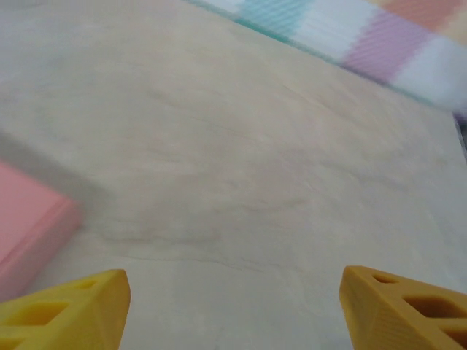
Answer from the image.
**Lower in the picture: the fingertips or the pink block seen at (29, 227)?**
the fingertips

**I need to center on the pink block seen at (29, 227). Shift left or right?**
left

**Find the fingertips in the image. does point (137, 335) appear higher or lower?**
lower

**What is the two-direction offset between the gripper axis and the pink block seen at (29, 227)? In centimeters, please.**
11.9 left, 2.7 down

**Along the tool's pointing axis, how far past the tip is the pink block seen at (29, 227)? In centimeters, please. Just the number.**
6.7

